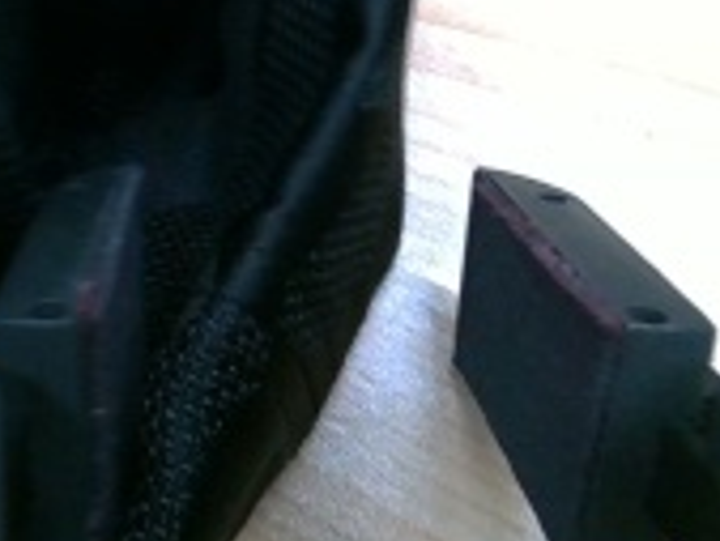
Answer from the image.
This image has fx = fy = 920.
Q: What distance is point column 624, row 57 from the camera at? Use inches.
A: 5.2
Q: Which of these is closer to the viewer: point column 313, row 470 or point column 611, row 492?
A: point column 611, row 492
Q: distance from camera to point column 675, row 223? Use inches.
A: 4.8
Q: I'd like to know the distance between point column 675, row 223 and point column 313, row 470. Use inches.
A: 2.2
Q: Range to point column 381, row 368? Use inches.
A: 4.2
